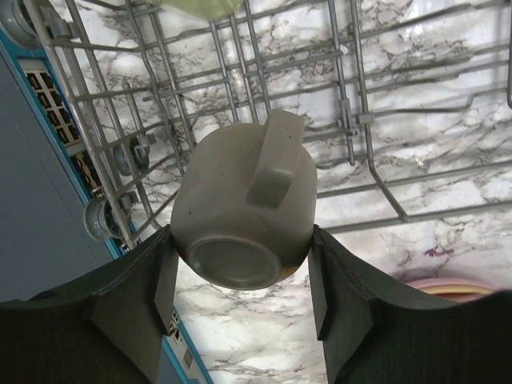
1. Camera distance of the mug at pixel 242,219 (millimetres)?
112 millimetres.
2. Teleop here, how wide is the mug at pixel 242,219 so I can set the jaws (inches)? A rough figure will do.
2 inches.
